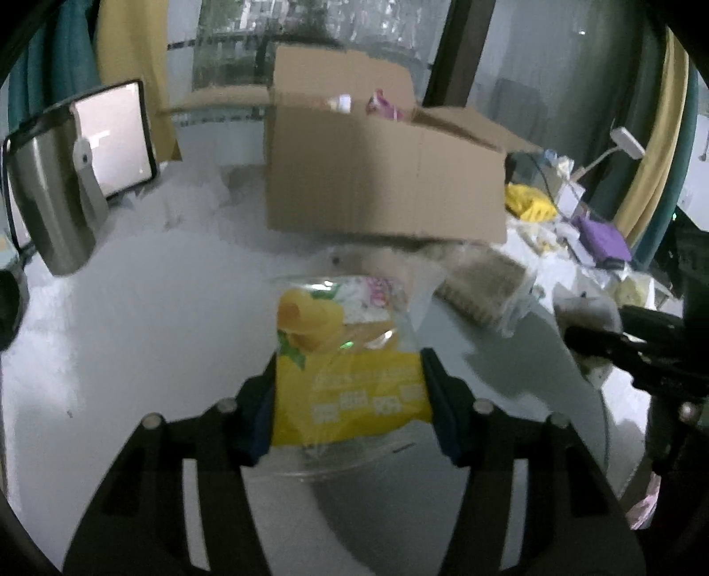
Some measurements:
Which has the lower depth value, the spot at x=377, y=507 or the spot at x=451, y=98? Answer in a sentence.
Looking at the spot at x=377, y=507 and the spot at x=451, y=98, the camera sits closer to the spot at x=377, y=507.

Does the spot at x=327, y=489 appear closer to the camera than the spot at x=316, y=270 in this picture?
Yes

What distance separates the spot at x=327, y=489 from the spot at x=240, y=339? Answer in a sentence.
Between the spot at x=327, y=489 and the spot at x=240, y=339, the distance is 4in.

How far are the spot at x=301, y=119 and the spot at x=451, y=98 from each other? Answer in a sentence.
The direct distance between the spot at x=301, y=119 and the spot at x=451, y=98 works out to 17in.

